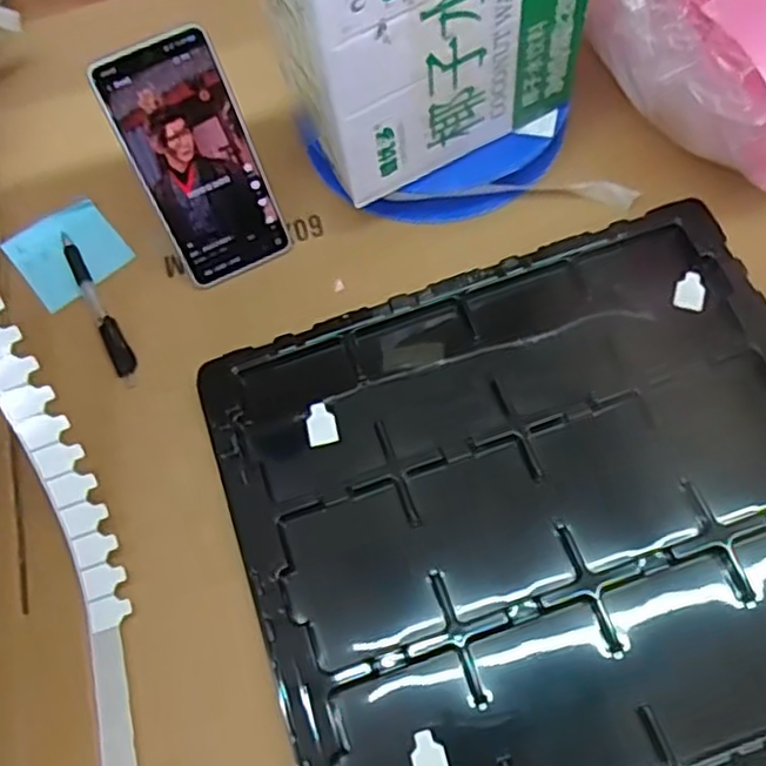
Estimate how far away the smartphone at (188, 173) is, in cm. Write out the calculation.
Opposite edges: (141, 43), (243, 272)
Real size across the view ≈ 16.9 cm
Size in the image = √((243 - 141)² + (272 - 43)²) = 251 px
Focal length ≈ 770 px
Depth = focal length · real size / size in the image = 770 · 16.9 / 251 = 51.8 cm
